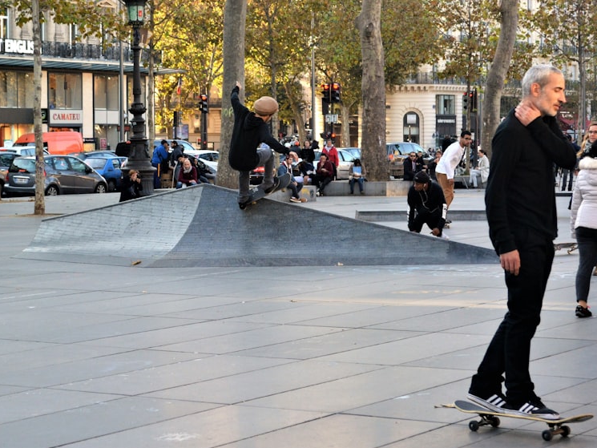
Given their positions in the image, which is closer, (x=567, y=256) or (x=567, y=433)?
(x=567, y=433)

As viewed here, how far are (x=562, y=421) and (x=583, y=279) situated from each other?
4326mm

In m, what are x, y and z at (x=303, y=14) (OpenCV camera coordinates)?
(0.26, -11.18, 60.37)

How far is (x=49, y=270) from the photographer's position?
46.3ft

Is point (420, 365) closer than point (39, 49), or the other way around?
point (420, 365)

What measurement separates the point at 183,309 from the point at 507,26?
25.0 meters

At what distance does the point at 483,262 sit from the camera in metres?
13.8

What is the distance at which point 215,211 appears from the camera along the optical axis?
47.3 feet

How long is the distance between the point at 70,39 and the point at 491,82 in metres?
38.5

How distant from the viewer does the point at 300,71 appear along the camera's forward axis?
76.6 metres

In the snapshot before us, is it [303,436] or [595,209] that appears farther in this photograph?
[595,209]

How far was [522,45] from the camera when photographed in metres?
59.0

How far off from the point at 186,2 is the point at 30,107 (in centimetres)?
1172

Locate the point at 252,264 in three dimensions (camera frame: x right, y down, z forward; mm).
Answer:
(-576, 497, 13997)

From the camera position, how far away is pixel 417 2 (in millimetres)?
63015

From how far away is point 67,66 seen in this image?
65789 mm

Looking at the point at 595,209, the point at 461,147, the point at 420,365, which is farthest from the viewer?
the point at 461,147

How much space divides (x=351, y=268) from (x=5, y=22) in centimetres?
5387

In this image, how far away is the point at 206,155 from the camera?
4515cm

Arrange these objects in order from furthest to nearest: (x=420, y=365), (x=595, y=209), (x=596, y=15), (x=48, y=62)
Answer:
(x=48, y=62) > (x=596, y=15) > (x=595, y=209) > (x=420, y=365)

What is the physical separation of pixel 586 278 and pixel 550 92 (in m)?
4.20

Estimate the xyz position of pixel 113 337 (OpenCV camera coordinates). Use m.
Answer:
(-1.45, 0.89, 8.83)

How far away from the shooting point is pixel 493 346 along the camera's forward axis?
5875 mm
